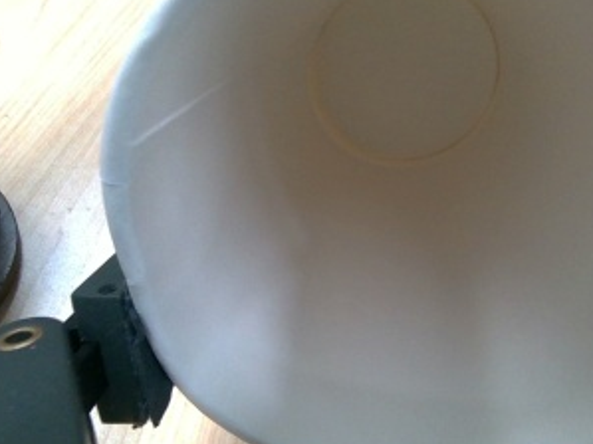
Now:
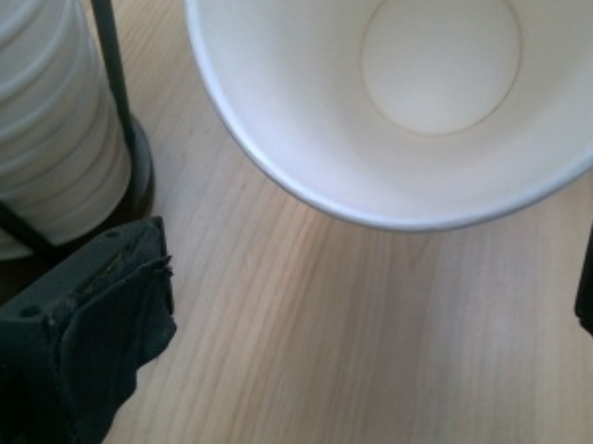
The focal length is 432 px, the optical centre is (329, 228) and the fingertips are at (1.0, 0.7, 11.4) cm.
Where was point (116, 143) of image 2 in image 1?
out of view
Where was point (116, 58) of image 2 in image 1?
out of view
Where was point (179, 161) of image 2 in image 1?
[53, 239]
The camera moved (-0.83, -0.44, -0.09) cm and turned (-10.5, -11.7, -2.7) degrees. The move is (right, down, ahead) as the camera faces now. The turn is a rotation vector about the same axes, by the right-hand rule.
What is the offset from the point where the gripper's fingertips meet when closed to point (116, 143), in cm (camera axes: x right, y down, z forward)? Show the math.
Same point in image 1: out of view, so can't triangulate
Estimated depth ≈ 17.5 cm
Right of the camera = (x - centre x) × depth / focal length = (116 - 329) × 17.5 / 432 = -8.6 cm
Down from the camera = (y - centre y) × depth / focal length = (143 - 228) × 17.5 / 432 = -3.4 cm
Offset = (right, down, depth) - fingertips = (-8.6, -3.4, 17.5) - (1.0, 0.7, 11.4) = (-9.6, -4.1, 6.1) cm
Between the fingers? no
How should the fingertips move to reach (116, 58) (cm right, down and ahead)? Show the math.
Same point in image 1: out of view, so can't triangulate
Estimated depth ≈ 16.4 cm
Right of the camera = (x - centre x) × depth / focal length = (116 - 329) × 16.4 / 432 = -8.1 cm
Down from the camera = (y - centre y) × depth / focal length = (58 - 228) × 16.4 / 432 = -6.5 cm
Offset = (right, down, depth) - fingertips = (-8.1, -6.5, 16.4) - (1.0, 0.7, 11.4) = (-9.1, -7.2, 5.0) cm
Between the fingers? no
